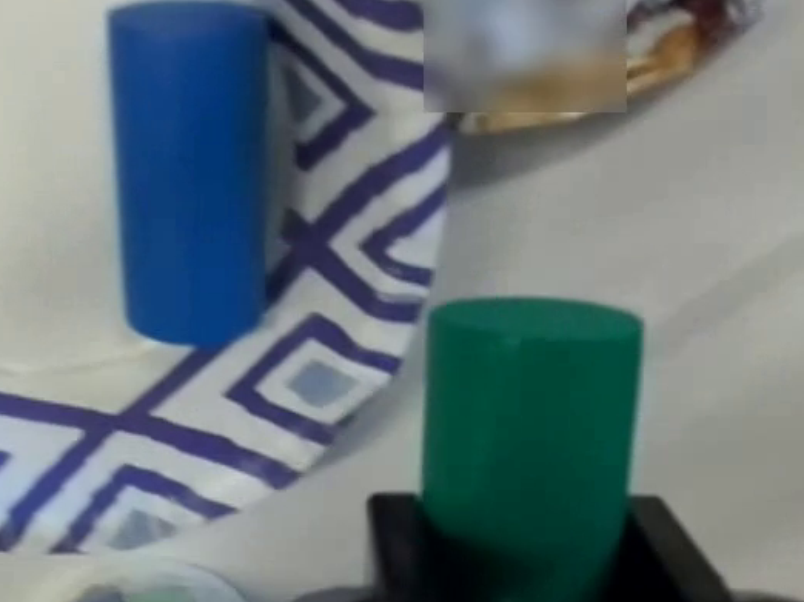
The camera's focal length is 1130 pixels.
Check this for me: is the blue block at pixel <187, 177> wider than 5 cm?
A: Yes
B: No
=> B: No
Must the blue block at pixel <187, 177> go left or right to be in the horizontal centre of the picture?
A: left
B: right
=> B: right
